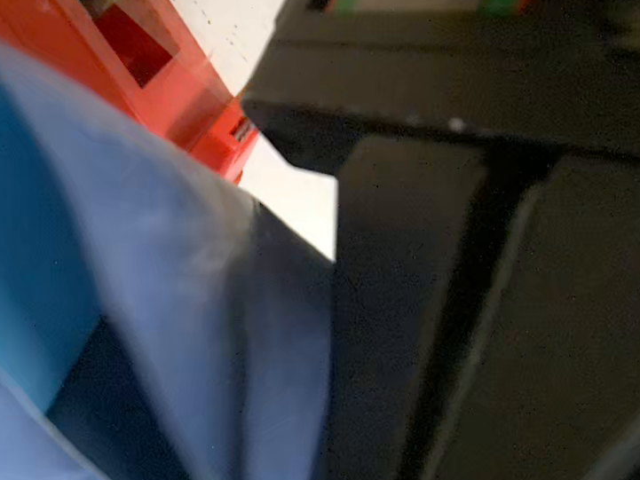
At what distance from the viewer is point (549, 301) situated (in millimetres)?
76

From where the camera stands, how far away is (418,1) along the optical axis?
101 mm

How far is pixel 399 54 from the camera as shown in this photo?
3.88 inches

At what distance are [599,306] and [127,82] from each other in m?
0.199

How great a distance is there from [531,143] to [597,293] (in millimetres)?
20

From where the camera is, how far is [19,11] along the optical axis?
0.711ft

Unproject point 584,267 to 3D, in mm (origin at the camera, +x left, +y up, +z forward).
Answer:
(-30, -4, 75)

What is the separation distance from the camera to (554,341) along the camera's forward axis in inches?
2.92

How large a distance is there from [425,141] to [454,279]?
0.78 inches

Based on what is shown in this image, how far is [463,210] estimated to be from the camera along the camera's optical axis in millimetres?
84

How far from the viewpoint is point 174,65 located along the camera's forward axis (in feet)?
0.801

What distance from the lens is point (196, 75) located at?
249 millimetres

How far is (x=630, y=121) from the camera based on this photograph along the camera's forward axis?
2.99 inches

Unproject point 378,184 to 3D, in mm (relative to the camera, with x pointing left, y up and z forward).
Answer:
(-8, 7, 94)

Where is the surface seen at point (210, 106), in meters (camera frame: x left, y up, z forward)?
(0.046, 0.049, 0.250)
